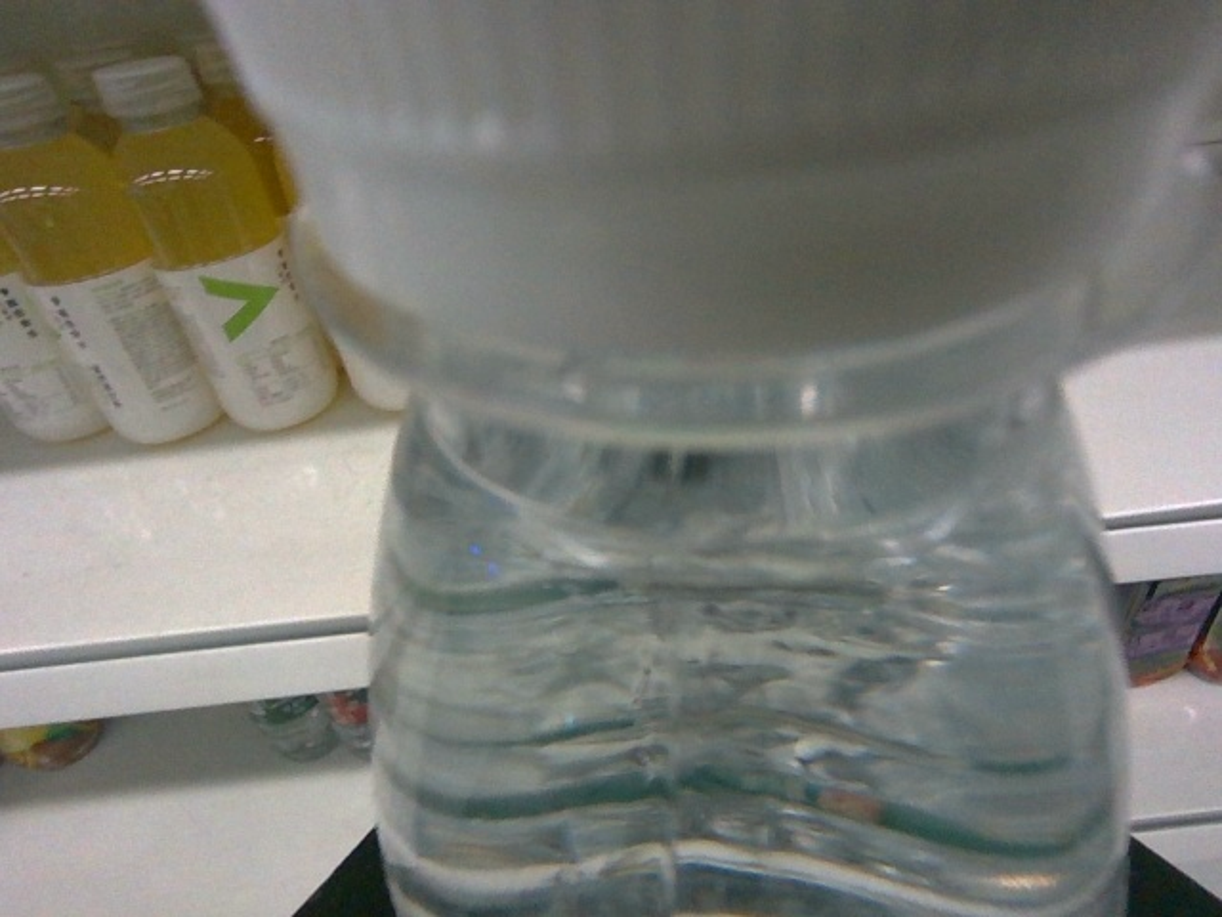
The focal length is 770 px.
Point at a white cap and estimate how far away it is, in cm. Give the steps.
Location: (146, 86)
Edge pixels: (101, 96), (193, 79)
Span in the image = √((193 − 101)² + (96 − 79)²) = 94 px
Physical span ≈ 4.0 cm
Distance = focal length × physical span ÷ span in the image = 770 × 4.0 ÷ 94 = 32.8 cm
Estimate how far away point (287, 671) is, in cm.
32.2
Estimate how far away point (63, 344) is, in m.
0.388
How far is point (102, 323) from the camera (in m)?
0.382
